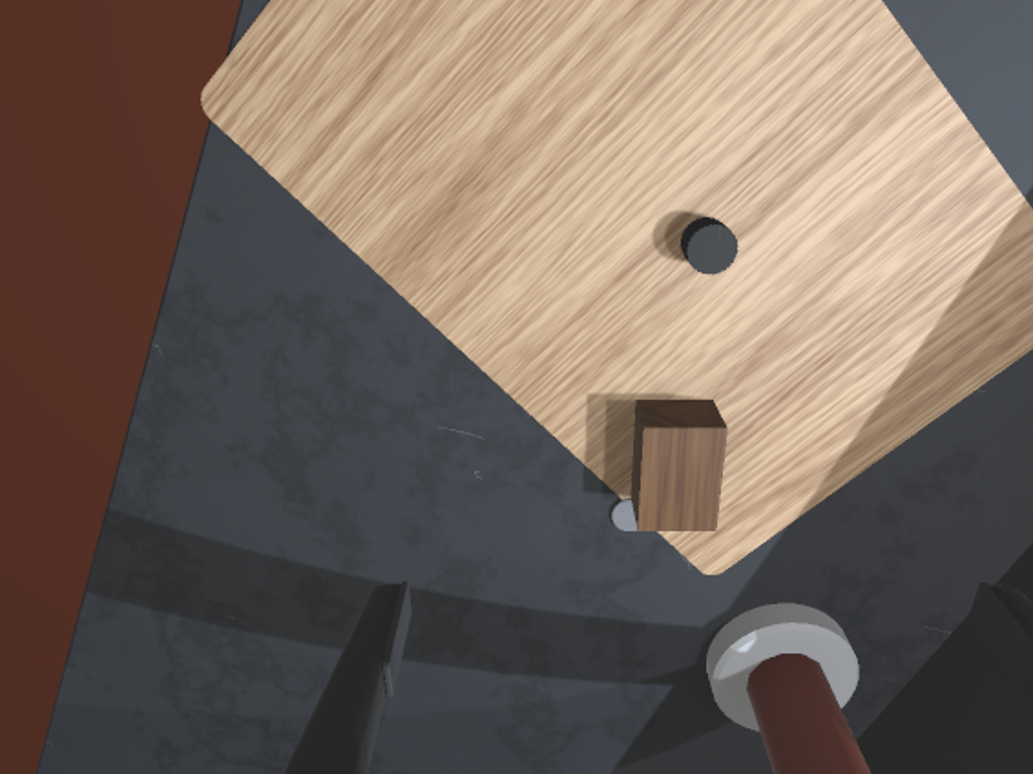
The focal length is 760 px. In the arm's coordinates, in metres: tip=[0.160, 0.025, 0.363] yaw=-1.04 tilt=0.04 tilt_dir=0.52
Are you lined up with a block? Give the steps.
Block: pixel (678, 464)
Going straight down, the gripper lands at: (584, 219)
Error right in the image ≈ 0.048 m
Error up in the image ≈ -0.119 m
Image right, in the arm's axes = (cos(yaw), sin(yaw)) = (cos(-1.04), sin(-1.04)) = (0.506, -0.862)
Image up, in the arm's axes = (-sin(yaw), cos(yaw)) = (0.862, 0.506)
Move = error right × image right + error up × image up = 0.048 × (0.506, -0.862) + (-0.119) × (0.862, 0.506) = (-0.078, -0.102) m
Target = tip + move = (0.160, 0.025) + (-0.078, -0.102) = (0.082, -0.077) m
Length of the move = √((-0.078)² + (-0.102)²) = 0.128 m
Lined up (within 0.02 m)? 0.128 ≥ 0.02, so no
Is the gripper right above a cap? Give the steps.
Cap: pixel (709, 245)
Going straight down, the gripper lands at: (584, 219)
Error right in the image ≈ 0.059 m
Error up in the image ≈ -0.009 m
Image right, in the arm's axes = (cos(yaw), sin(yaw)) = (cos(-1.04), sin(-1.04)) = (0.506, -0.862)
Image up, in the arm's axes = (-sin(yaw), cos(yaw)) = (0.862, 0.506)
Move = error right × image right + error up × image up = 0.059 × (0.506, -0.862) + (-0.009) × (0.862, 0.506) = (0.022, -0.055) m
Target = tip + move = (0.160, 0.025) + (0.022, -0.055) = (0.182, -0.030) m
Length of the move = √(0.022² + (-0.055)²) = 0.059 m
Lined up (within 0.02 m)? 0.059 ≥ 0.02, so no
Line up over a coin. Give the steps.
Coin: pixel (625, 515)
Going straight down, the gripper lands at: (584, 219)
Error right in the image ≈ 0.027 m
Error up in the image ≈ -0.171 m
Image right, in the arm's axes = (cos(yaw), sin(yaw)) = (cos(-1.04), sin(-1.04)) = (0.506, -0.862)
Image up, in the arm's axes = (-sin(yaw), cos(yaw)) = (0.862, 0.506)
Move = error right × image right + error up × image up = 0.027 × (0.506, -0.862) + (-0.171) × (0.862, 0.506) = (-0.134, -0.110) m
Target = tip + move = (0.160, 0.025) + (-0.134, -0.110) = (0.026, -0.085) m
Length of the move = √((-0.134)² + (-0.110)²) = 0.173 m
Lined up to begin with (within 0.02 m)? 0.173 ≥ 0.02, so no
